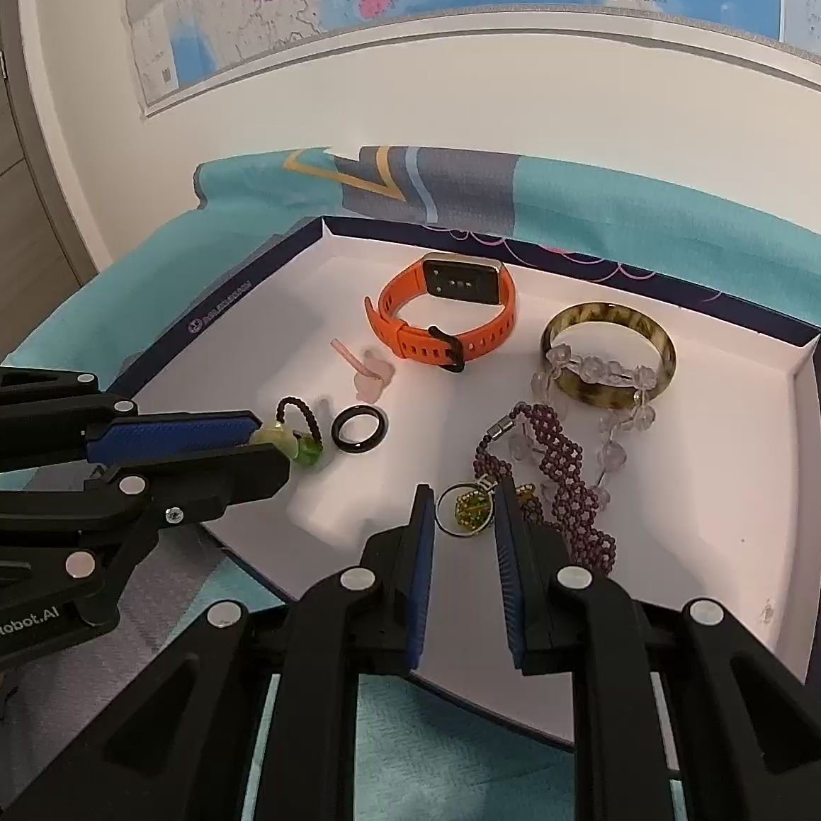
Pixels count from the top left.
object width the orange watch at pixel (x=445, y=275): 6.7 cm
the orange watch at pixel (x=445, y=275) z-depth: 21.5 cm
